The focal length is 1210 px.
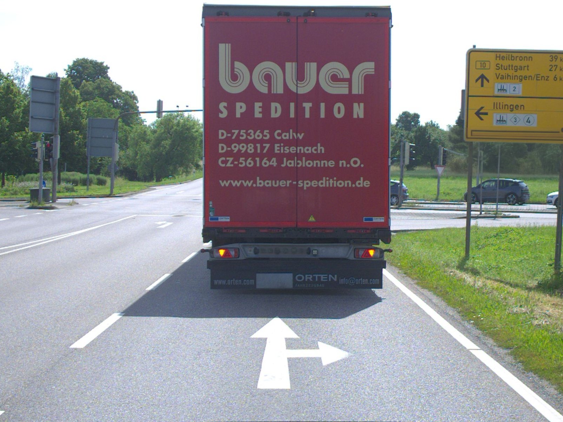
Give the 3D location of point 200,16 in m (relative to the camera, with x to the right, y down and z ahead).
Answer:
(-1.07, -2.55, 15.92)

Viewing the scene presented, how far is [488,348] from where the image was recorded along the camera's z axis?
11413 mm

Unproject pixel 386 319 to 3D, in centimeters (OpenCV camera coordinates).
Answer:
(121, 125, 1392)

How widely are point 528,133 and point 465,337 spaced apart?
13.4 m

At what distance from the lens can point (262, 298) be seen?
16220mm

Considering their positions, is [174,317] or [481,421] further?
[174,317]

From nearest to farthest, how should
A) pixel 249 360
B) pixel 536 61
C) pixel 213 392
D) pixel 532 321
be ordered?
pixel 213 392 → pixel 249 360 → pixel 532 321 → pixel 536 61

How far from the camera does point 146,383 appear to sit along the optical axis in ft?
30.4

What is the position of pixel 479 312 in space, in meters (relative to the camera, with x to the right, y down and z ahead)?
(2.38, 1.22, 14.46)

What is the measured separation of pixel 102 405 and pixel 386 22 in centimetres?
899

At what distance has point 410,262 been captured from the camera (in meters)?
23.0

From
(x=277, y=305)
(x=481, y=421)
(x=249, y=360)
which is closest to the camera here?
(x=481, y=421)

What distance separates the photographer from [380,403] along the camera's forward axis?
856cm

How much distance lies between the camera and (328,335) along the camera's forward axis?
12230mm

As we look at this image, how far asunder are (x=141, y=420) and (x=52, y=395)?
1.04m

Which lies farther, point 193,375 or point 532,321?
point 532,321

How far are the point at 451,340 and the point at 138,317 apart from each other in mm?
3711

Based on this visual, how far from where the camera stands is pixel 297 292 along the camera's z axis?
54.8 feet

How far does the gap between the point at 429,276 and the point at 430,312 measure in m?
5.16

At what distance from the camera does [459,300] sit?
15980 mm

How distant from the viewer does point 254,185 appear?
16102mm

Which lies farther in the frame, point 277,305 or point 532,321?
point 277,305

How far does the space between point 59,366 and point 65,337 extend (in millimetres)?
1764
